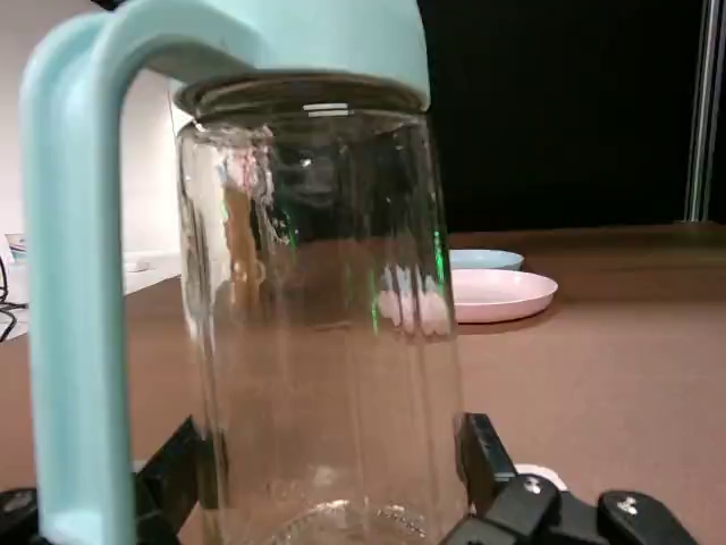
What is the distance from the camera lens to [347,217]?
0.11 m

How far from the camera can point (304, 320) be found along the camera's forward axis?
0.355 ft

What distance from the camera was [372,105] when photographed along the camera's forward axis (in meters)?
0.10

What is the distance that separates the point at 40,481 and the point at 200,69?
7.9 cm

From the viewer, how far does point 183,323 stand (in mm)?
492

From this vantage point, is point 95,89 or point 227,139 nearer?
point 95,89

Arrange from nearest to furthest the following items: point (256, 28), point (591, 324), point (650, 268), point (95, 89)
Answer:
point (95, 89), point (256, 28), point (591, 324), point (650, 268)

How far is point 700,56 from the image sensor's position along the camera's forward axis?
1.05 m

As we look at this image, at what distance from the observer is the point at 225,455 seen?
0.368 feet

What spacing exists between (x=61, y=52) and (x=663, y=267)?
27.99 inches

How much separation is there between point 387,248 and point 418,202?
0.01 meters

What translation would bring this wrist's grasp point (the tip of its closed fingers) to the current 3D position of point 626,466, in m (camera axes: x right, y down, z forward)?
(0.128, 0.035, 0.044)

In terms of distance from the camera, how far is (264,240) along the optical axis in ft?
0.34

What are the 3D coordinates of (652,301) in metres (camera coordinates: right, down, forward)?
(0.298, 0.023, 0.451)

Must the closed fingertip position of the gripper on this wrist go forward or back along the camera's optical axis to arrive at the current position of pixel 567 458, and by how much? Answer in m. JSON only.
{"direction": "forward", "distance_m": 0.052}

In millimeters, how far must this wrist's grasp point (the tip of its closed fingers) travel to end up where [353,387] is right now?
51

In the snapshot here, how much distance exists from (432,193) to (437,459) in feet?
0.24

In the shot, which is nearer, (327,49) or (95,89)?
(95,89)

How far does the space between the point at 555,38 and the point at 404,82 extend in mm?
1215

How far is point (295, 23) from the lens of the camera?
90mm

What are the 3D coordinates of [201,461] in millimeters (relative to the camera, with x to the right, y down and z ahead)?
(-44, 49, 118)

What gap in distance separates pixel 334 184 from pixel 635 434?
0.702 feet

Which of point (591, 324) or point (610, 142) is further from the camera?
point (610, 142)

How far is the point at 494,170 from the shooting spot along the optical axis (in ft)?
3.85

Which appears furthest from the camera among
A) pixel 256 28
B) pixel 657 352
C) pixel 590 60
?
pixel 590 60

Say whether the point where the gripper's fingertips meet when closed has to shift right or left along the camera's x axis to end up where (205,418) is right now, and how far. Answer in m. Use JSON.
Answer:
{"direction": "left", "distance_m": 0.033}

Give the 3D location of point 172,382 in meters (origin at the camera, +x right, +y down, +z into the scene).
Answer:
(-0.145, 0.078, 0.331)
